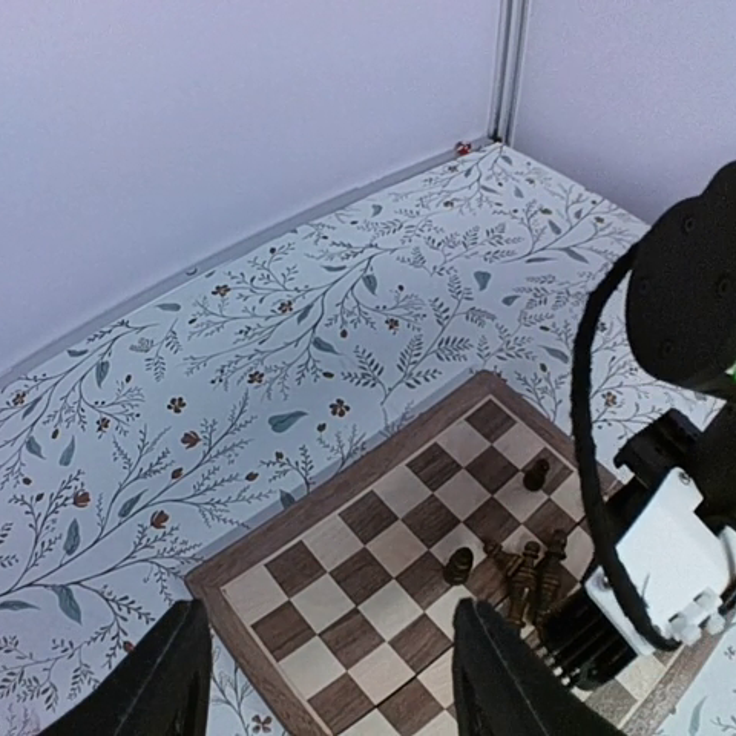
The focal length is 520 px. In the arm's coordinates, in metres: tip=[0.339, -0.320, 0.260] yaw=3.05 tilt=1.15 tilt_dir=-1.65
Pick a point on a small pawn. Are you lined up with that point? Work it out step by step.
Small pawn: pixel (462, 560)
Going straight down, the gripper lands at: (344, 698)
Offset right in the picture: about 0.076 m
Offset up in the picture: about 0.083 m
Picture right, in the arm's axes = (cos(yaw), sin(yaw)) = (cos(3.05), sin(3.05)) = (-0.996, 0.091)
Picture up, in the arm's axes = (-sin(yaw), cos(yaw)) = (-0.091, -0.996)
Move = offset right * picture right + offset up * picture up = 0.076 * (-0.996, 0.091) + 0.083 * (-0.091, -0.996) = (-0.083, -0.076) m
New position = tip + move = (0.339, -0.320) + (-0.083, -0.076) = (0.256, -0.396) m
Length of the move = sqrt((-0.083)^2 + (-0.076)^2) = 0.113 m
Lined up (within 0.02 m)? 0.113 >= 0.02, so no
